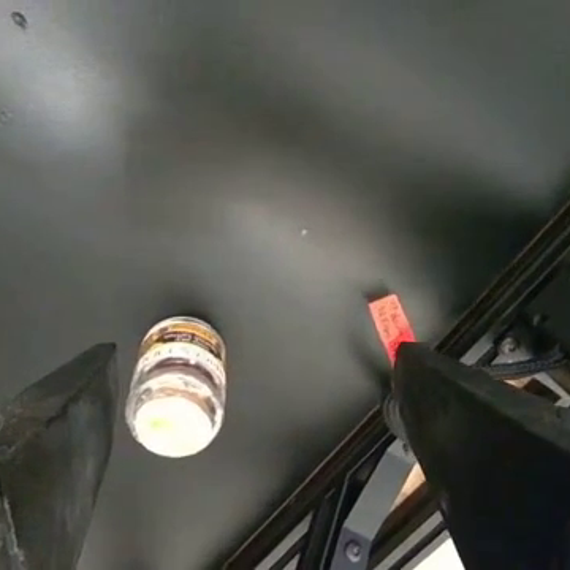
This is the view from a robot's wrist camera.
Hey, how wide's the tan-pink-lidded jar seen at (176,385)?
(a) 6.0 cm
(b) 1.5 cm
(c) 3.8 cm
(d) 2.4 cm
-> c
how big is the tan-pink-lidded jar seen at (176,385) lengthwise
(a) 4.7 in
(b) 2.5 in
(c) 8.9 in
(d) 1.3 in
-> b
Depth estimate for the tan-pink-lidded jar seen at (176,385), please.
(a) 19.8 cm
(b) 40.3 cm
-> a
